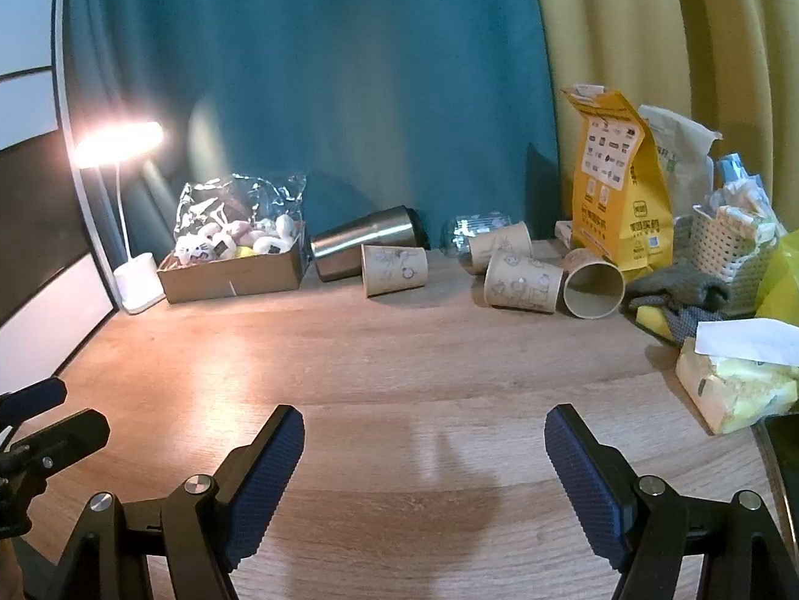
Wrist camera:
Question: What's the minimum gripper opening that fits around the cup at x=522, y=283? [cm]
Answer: Around 8.4 cm, I'd say.

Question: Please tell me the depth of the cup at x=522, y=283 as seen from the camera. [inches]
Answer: Maybe 16.1 in.

